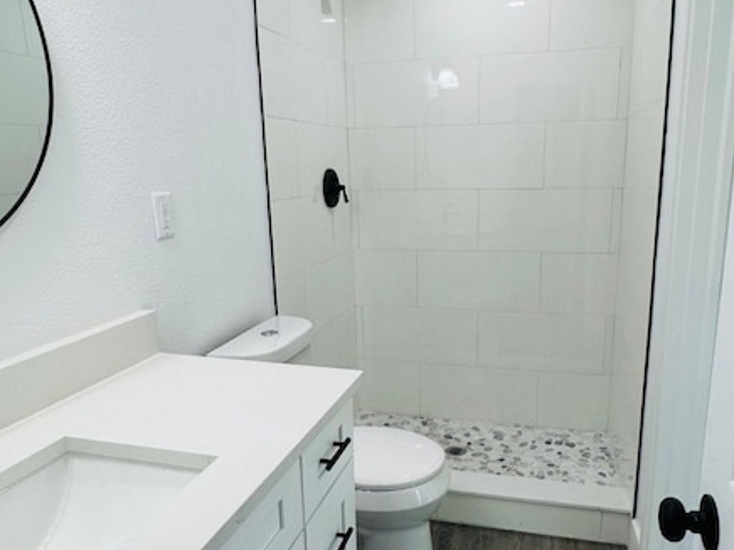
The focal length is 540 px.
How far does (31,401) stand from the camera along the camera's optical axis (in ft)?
3.50

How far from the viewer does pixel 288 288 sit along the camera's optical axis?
2.06 meters

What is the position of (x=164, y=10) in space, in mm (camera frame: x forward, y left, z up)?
(1379, 512, 674)

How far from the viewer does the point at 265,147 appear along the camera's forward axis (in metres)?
1.86

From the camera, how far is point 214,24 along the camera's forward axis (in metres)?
1.58

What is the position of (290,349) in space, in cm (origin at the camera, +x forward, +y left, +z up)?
(167, 23, -22)

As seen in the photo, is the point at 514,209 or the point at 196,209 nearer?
the point at 196,209

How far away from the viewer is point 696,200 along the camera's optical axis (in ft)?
4.59

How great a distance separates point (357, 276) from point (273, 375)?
4.96 feet

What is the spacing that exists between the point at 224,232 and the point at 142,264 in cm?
35

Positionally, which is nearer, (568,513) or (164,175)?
(164,175)

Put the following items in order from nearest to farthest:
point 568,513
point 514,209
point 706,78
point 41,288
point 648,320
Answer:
point 41,288
point 706,78
point 648,320
point 568,513
point 514,209

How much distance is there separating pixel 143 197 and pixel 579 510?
1830mm

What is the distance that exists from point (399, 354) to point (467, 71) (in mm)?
1392

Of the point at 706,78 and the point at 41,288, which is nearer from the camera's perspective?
the point at 41,288

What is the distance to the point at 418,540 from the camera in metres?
1.78

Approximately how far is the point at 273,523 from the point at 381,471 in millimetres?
822

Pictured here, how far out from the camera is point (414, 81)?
2394 millimetres

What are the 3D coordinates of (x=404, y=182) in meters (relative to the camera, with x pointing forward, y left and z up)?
(2.52, -0.18, 0.44)

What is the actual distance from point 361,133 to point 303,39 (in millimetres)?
549

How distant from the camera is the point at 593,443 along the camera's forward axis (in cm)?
244

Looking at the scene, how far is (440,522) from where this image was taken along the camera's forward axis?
2184 mm

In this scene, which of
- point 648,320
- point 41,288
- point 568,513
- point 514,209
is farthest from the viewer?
point 514,209
